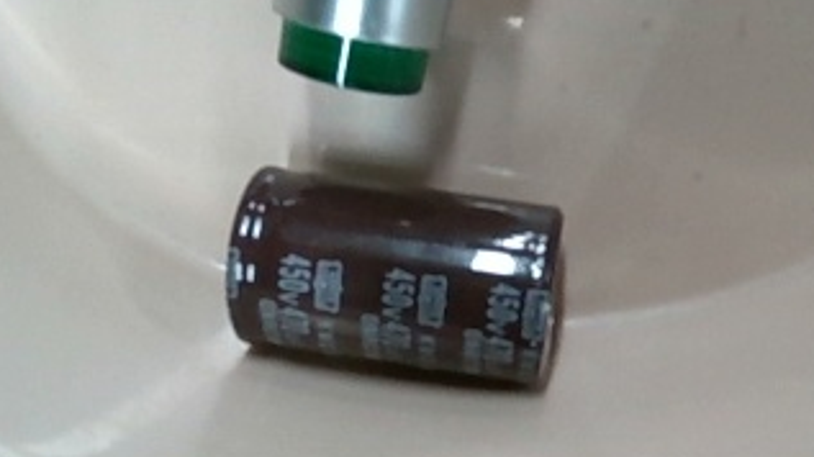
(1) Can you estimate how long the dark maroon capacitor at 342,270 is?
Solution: around 5.2 cm
